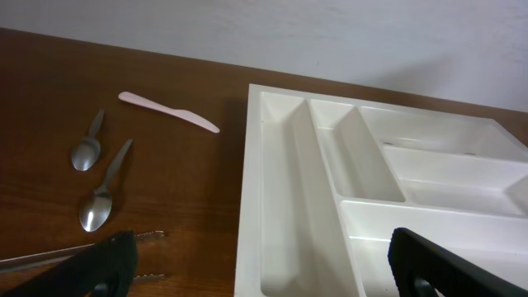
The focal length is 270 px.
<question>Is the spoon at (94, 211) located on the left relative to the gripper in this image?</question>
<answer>Yes.</answer>
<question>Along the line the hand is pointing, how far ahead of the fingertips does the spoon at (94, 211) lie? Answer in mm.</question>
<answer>128 mm in the pointing direction.</answer>
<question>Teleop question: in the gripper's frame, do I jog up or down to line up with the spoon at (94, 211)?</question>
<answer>Move down.</answer>
